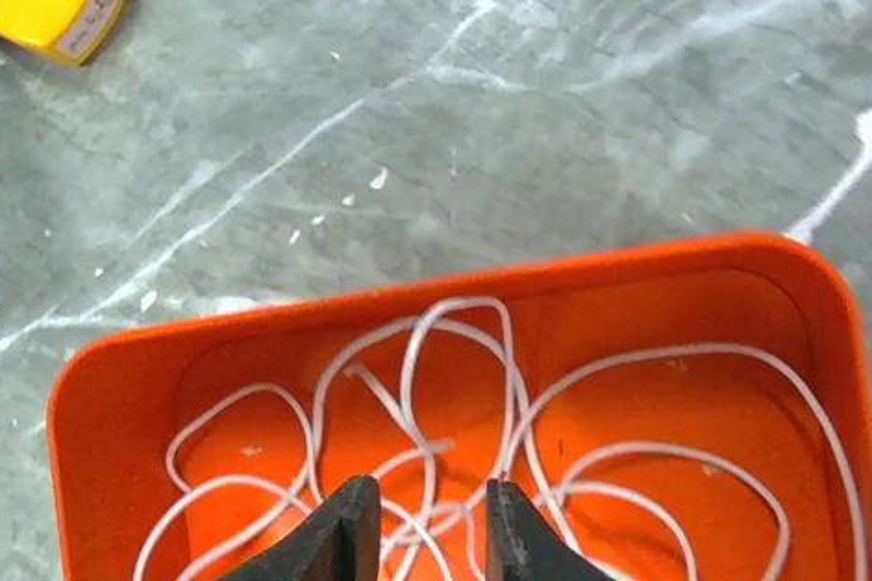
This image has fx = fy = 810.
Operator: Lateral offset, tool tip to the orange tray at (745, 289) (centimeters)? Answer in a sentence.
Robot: To be in line with the orange tray at (745, 289), the fingertips should slide 7.9 centimeters right.
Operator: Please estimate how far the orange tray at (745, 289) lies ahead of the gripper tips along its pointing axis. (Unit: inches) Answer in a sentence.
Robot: The approach depth from the fingertips to the orange tray at (745, 289) is about 3.0 inches.
